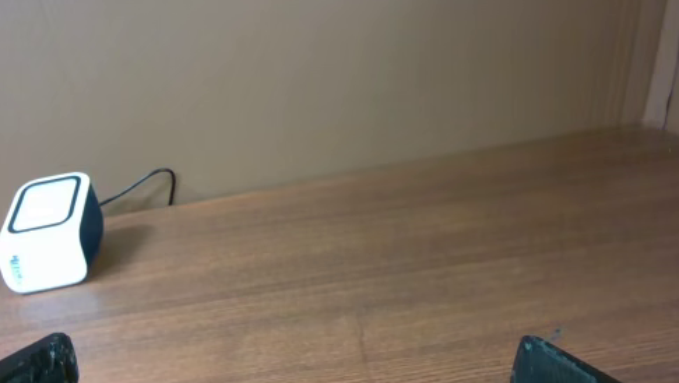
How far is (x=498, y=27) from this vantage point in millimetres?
601

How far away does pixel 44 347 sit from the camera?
8.0 cm

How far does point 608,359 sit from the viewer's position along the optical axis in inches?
12.62

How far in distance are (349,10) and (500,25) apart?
0.650 ft

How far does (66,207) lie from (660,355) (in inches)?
21.41

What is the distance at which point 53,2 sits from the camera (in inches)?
19.54

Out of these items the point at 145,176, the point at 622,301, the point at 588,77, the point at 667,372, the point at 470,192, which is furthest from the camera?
the point at 588,77

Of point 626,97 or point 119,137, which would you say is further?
point 626,97

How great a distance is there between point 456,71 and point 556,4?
14.7 centimetres

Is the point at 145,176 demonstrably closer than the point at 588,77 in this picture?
Yes

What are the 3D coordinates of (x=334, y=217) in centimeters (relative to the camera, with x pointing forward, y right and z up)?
(53.8, -0.7, -3.0)

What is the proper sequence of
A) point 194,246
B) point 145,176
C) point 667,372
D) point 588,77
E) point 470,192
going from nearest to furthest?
point 667,372 → point 194,246 → point 470,192 → point 145,176 → point 588,77

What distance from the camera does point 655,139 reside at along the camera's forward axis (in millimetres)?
633

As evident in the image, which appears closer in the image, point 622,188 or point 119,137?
point 622,188

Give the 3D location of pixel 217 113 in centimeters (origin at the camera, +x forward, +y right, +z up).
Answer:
(58.3, -16.2, 10.2)

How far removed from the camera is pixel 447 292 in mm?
397

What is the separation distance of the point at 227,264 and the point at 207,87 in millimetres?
238

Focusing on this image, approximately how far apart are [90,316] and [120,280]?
2.28 inches

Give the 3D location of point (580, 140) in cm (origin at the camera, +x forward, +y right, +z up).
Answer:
(65.6, 32.9, 7.0)

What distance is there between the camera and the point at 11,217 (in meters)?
0.465

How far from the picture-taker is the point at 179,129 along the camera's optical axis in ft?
1.914

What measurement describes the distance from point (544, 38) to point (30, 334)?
68.6cm

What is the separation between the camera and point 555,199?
1.711 feet
